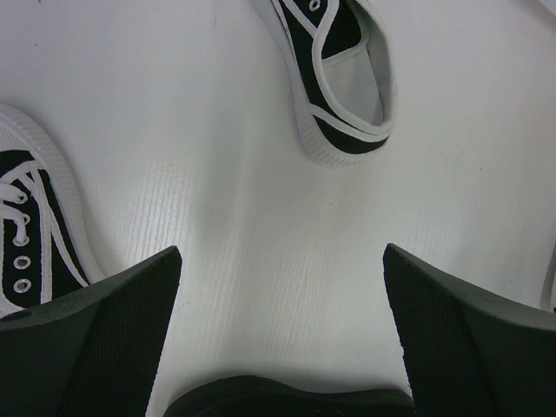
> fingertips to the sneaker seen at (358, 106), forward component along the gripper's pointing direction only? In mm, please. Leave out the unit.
192
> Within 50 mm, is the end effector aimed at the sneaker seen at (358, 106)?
no
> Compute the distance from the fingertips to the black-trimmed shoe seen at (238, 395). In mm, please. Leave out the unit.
205
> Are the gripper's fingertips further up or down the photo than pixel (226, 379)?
up
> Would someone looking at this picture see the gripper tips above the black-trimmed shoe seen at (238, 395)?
yes
